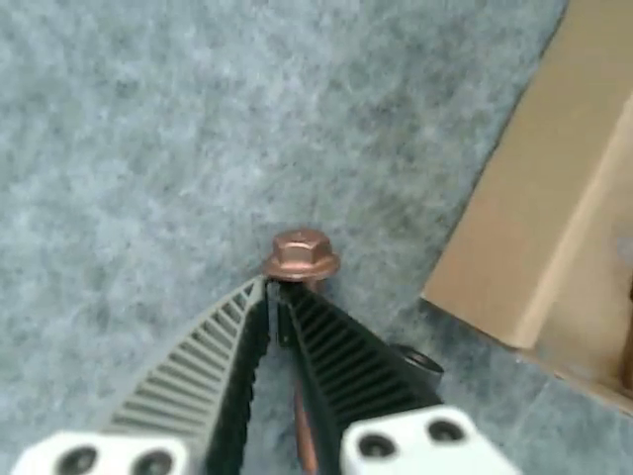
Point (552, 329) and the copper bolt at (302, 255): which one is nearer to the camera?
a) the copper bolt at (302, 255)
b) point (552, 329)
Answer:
a) the copper bolt at (302, 255)
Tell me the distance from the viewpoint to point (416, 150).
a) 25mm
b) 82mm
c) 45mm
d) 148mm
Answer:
d) 148mm
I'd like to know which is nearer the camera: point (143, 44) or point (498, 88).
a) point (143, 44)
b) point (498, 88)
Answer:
a) point (143, 44)
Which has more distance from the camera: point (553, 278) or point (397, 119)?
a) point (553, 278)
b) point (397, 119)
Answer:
b) point (397, 119)
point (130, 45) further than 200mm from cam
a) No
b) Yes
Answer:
a) No
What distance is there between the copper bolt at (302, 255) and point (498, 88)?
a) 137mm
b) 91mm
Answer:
b) 91mm
